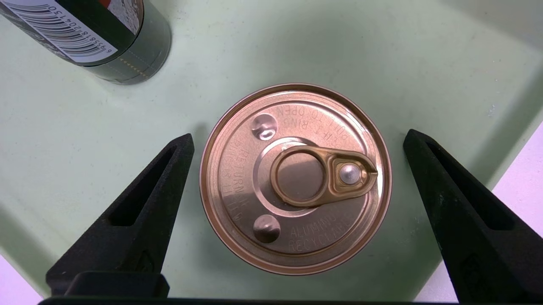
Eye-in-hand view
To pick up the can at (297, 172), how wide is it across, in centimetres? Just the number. 7.2
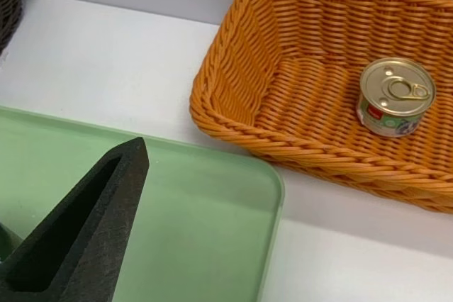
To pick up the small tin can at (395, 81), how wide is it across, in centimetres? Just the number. 6.2
